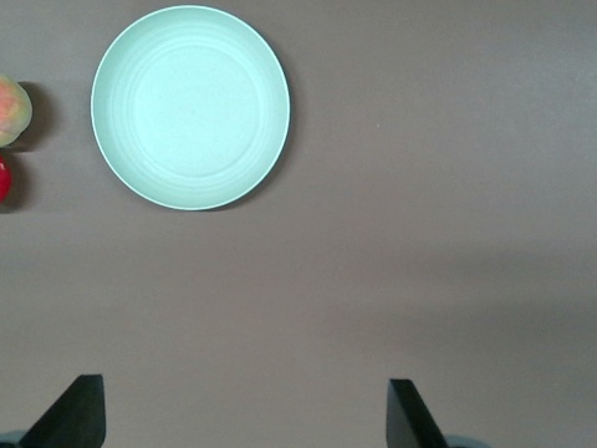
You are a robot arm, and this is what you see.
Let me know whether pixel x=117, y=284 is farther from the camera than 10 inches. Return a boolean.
True

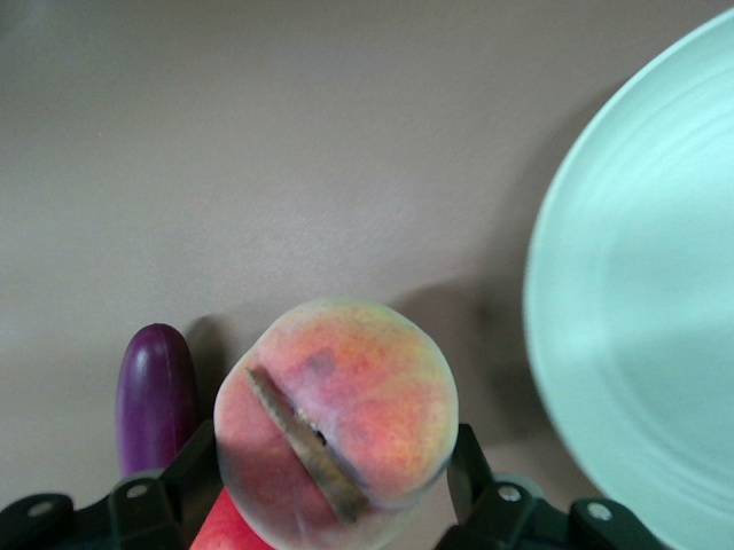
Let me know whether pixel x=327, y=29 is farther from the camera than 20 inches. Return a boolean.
False

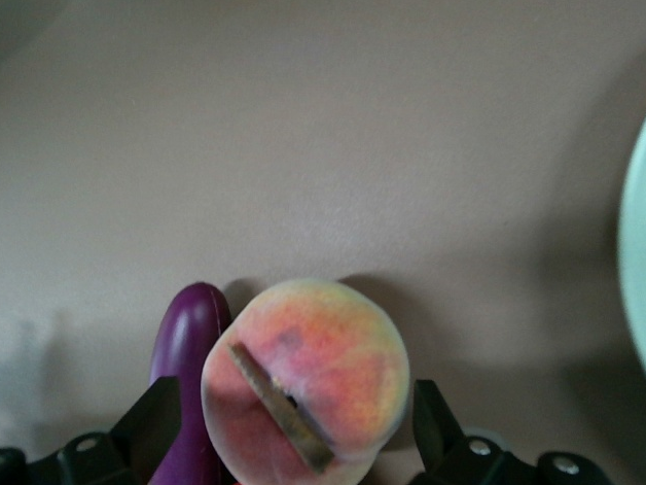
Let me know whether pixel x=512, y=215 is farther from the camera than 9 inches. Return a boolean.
False

